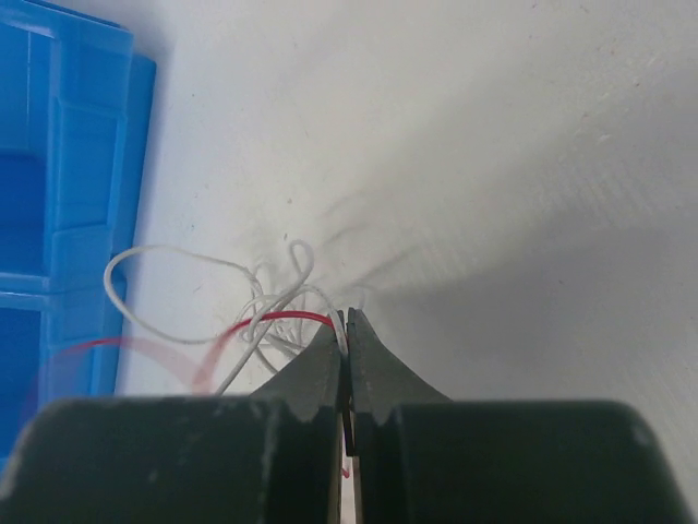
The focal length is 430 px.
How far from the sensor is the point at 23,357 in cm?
37.2

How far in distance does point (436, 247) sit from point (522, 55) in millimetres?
65

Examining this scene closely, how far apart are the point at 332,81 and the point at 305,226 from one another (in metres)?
0.061

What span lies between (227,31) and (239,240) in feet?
0.339

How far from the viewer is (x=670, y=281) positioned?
0.363ft

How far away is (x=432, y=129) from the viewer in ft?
0.482

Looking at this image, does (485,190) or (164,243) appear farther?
(164,243)

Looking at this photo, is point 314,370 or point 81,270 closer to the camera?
point 314,370

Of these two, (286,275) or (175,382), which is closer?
(286,275)

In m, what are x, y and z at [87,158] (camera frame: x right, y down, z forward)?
(-0.143, -0.059, 0.229)

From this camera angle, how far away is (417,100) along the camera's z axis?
14.9 cm

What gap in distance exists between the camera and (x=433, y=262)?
0.502ft

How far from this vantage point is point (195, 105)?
231 mm

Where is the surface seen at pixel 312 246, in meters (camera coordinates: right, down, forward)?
(-0.017, -0.010, 0.189)

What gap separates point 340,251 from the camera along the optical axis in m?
0.179

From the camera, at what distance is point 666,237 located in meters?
0.110

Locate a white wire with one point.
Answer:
(286, 297)

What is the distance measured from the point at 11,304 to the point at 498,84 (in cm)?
28.0
